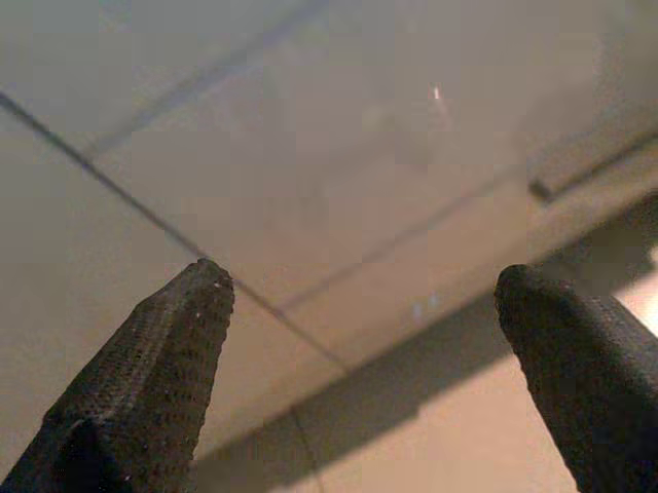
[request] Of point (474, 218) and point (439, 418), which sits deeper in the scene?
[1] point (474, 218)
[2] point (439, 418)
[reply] [2] point (439, 418)
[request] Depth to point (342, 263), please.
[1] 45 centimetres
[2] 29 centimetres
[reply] [1] 45 centimetres
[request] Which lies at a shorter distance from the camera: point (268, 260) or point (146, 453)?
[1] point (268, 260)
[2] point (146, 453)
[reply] [2] point (146, 453)
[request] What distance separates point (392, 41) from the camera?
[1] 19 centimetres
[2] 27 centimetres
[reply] [2] 27 centimetres
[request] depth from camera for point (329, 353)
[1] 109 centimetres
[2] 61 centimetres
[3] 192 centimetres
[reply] [2] 61 centimetres
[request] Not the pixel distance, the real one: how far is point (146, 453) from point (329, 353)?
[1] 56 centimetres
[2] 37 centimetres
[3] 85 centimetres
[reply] [1] 56 centimetres
